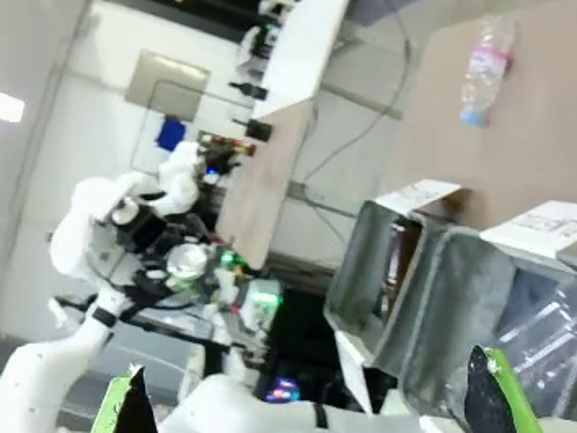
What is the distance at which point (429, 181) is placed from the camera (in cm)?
82.7

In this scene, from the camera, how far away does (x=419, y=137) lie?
92.0 centimetres

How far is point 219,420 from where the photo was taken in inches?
34.61

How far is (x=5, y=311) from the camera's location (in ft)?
16.79

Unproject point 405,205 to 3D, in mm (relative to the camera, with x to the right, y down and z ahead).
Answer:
(150, -14, 755)

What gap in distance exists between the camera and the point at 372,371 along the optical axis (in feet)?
2.51

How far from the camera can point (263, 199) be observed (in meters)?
1.93

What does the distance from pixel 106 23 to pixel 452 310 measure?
17.041ft

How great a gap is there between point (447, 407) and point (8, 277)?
532.4 cm

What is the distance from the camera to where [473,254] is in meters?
0.61

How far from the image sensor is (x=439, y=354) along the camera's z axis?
62.9 cm

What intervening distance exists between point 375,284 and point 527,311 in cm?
32.2

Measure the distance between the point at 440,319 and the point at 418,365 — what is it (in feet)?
0.18

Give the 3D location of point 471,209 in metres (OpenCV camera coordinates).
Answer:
(0.232, -0.011, 0.730)

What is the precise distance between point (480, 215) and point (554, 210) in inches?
7.30

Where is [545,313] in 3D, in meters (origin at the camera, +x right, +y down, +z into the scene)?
(0.247, 0.091, 0.529)

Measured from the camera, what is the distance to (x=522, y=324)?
0.56 metres

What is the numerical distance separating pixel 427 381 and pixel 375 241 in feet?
0.90
